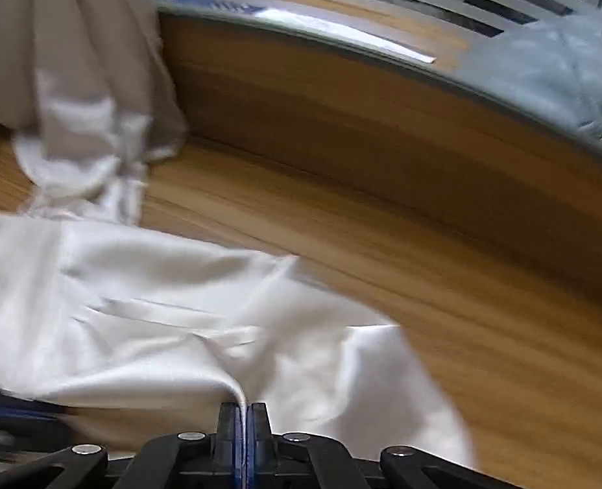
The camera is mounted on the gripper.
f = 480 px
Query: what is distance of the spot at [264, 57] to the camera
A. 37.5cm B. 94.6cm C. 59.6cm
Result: A
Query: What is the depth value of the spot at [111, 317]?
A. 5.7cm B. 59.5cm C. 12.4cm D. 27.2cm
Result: D
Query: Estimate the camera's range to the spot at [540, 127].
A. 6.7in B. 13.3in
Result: B
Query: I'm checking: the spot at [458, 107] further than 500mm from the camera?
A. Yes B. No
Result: B
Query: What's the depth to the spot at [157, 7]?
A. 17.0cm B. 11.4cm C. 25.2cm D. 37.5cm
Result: D
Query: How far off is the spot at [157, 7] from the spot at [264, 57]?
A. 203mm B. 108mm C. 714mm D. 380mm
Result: B
